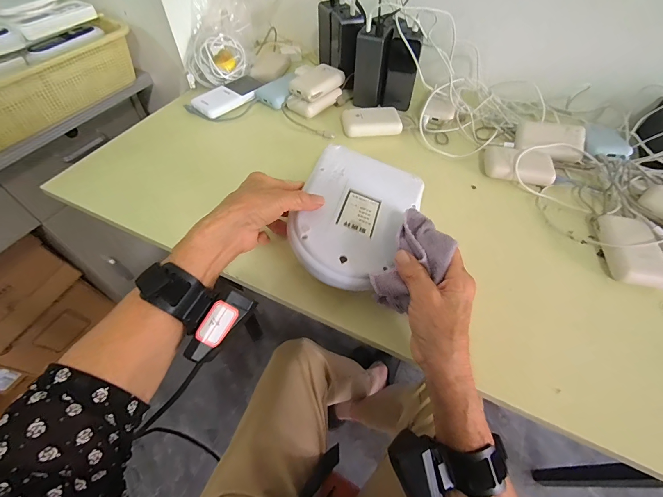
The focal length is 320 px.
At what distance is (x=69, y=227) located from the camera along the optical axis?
72.9cm

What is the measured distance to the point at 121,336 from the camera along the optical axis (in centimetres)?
25.4

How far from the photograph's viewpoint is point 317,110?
0.594 metres

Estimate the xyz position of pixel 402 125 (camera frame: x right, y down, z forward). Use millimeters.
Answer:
(129, -222, 569)

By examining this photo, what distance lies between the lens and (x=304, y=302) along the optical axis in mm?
381

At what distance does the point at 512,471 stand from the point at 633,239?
801 mm

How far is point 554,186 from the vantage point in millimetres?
494

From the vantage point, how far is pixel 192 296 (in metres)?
0.287

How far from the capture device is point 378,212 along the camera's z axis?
409 millimetres

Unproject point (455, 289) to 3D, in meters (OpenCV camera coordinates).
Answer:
(0.115, 0.037, 0.292)

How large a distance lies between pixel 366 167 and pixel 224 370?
847mm

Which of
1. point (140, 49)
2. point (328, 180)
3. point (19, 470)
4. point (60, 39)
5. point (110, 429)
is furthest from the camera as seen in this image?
point (140, 49)

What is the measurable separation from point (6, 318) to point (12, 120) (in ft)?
1.632

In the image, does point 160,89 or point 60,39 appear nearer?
point 60,39

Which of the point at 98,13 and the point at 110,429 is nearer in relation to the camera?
the point at 110,429

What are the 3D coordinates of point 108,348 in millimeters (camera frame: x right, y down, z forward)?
(-166, 74, 248)

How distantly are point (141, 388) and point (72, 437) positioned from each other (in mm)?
49

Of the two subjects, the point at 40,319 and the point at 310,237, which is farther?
the point at 40,319

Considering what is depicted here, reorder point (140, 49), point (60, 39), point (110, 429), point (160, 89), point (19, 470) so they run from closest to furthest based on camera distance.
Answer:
point (19, 470)
point (110, 429)
point (60, 39)
point (140, 49)
point (160, 89)

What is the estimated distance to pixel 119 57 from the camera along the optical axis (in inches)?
24.89

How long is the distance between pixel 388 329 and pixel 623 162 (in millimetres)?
475

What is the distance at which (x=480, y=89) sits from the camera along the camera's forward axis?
23.64 inches

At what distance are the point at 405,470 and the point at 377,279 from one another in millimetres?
169
